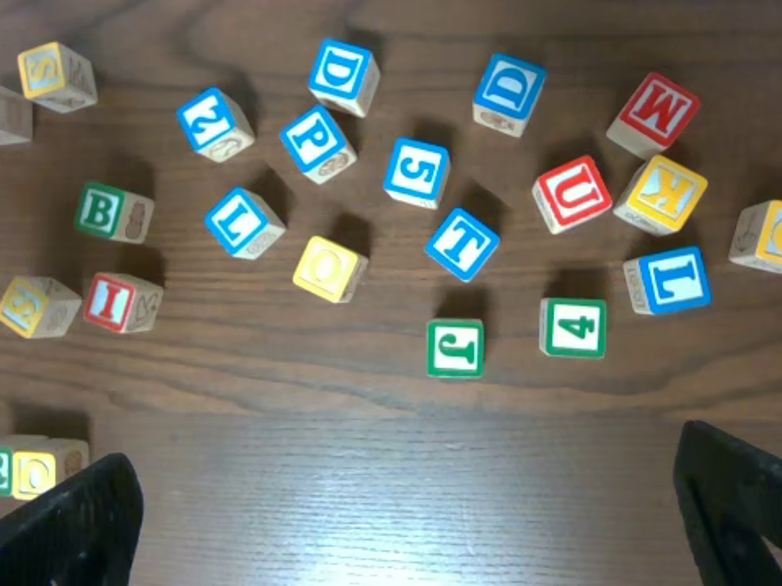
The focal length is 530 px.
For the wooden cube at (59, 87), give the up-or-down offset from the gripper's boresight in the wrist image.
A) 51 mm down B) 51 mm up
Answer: B
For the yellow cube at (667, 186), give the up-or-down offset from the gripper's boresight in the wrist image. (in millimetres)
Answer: 8 mm up
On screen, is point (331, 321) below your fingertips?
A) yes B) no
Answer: B
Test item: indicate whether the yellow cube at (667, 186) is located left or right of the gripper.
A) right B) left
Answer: A
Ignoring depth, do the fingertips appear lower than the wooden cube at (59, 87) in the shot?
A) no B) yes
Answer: B
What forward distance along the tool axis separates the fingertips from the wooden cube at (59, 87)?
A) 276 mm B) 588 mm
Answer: A
